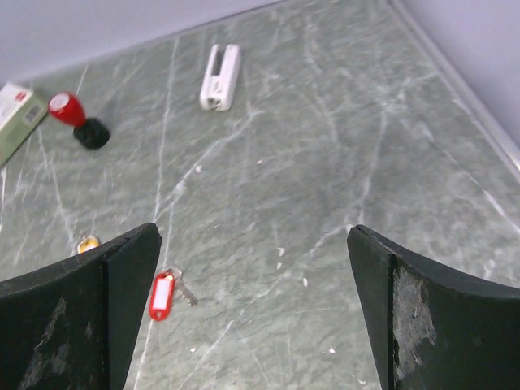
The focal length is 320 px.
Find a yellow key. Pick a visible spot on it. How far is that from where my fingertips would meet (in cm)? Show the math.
Where the fingertips would meet: at (259, 228), depth ≈ 14.9 cm
Yellow key: at (86, 242), depth ≈ 37.2 cm
Forward = object depth − fingertip depth = 37.2 − 14.9 = 22.3 cm
Right of the fingertips ≈ -20.8 cm
Down from the fingertips ≈ 4.2 cm
Distance = √(forward² + right² + down²) = √(22.3² + (-20.8)² + 4.2²) = 30.8 cm
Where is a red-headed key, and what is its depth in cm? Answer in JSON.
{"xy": [163, 295], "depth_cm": 33.2}
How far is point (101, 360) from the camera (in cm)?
9.7
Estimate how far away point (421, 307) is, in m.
0.08
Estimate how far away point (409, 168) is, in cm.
37.0
